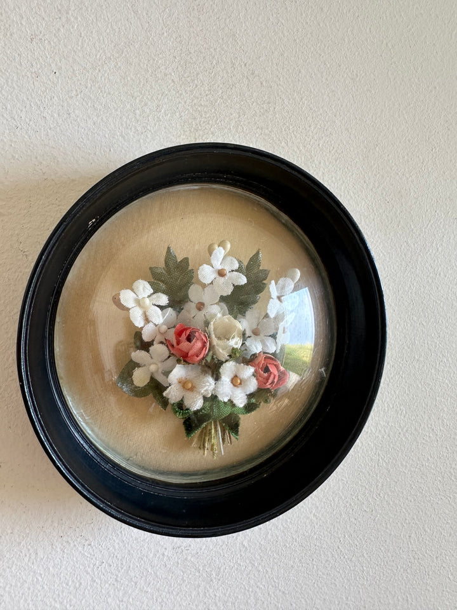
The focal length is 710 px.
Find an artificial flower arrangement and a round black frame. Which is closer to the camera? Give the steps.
Artificial flower arrangement: at (208, 341), depth ≈ 20.5 cm
Round black frame: at (331, 406), depth ≈ 23.2 cm
Depths: 20.5 < 23.2
Closer to the camera: artificial flower arrangement
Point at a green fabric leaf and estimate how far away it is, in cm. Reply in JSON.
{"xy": [247, 288], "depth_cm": 21.4}
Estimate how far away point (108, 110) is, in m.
0.22
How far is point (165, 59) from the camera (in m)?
0.23
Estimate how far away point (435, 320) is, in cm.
25.3
